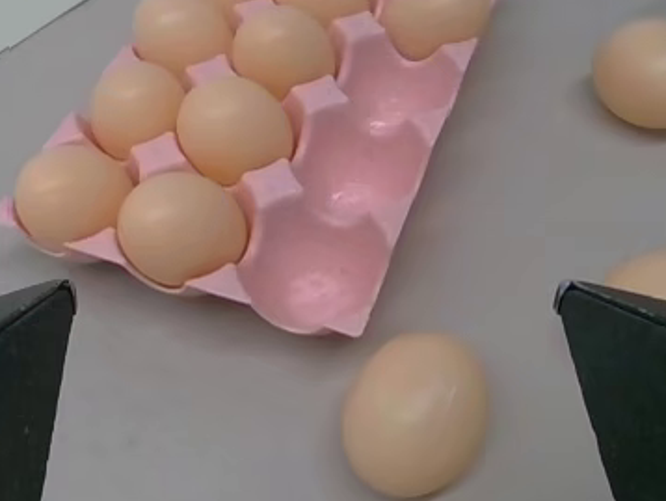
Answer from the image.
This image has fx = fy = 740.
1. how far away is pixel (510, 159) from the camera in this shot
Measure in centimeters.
29.5
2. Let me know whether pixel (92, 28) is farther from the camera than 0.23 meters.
Yes
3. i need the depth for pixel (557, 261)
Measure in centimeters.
25.9
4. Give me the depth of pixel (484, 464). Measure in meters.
0.210
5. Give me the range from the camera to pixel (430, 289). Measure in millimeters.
252
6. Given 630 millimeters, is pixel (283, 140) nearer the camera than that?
Yes
